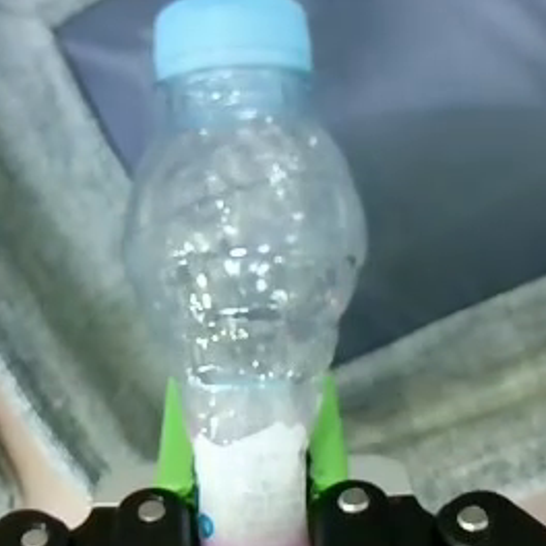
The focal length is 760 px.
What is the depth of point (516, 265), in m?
0.262
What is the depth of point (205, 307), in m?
0.115
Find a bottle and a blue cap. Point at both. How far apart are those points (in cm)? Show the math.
Bottle: at (245, 243), depth: about 11.4 cm
Blue cap: at (211, 29), depth: about 12.7 cm
Offset in the image plane: about 3.7 cm
Depth offset = 12.7 - 11.4 = 1.3 cm
Straight-line distance = sqrt(offset in the image plane^2 + depth offset^2) = sqrt(3.7^2 + 1.3^2) = 3.9 cm
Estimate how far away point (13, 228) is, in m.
0.256
